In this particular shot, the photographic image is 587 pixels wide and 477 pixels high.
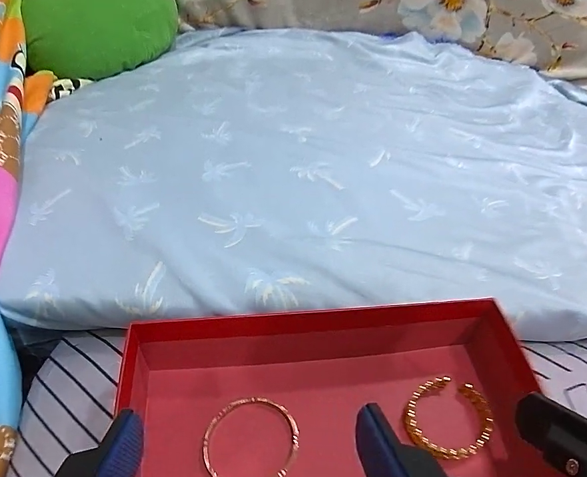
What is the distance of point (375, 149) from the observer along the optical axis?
436 millimetres

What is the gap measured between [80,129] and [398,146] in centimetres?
38.7

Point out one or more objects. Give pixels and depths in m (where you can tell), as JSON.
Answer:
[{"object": "open gold chain-pattern cuff", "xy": [448, 420]}, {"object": "shallow red box", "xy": [314, 316], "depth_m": 0.238}, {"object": "green plush", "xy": [100, 18], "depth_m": 0.631}, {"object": "thin rose-gold bangle", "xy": [252, 445]}, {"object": "light blue pillow", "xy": [347, 192], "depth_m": 0.365}]

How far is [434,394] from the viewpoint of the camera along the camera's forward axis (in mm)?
246

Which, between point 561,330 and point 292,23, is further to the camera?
point 292,23

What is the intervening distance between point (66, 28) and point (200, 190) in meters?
0.528

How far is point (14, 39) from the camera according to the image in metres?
0.487

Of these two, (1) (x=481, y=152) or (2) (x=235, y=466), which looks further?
(1) (x=481, y=152)

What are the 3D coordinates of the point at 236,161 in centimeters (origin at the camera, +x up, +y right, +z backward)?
(7.6, -5.4, -39.7)

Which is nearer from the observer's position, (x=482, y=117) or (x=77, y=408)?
(x=77, y=408)

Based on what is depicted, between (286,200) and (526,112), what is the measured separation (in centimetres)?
57.8

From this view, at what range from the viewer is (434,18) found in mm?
843

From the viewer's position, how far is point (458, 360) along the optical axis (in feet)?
0.874

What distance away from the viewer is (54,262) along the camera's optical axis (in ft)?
0.897

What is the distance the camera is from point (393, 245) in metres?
0.313

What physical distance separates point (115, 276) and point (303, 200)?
167 millimetres

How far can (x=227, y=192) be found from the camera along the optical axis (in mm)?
351

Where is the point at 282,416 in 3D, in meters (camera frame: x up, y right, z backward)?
(-0.107, -0.005, -0.230)
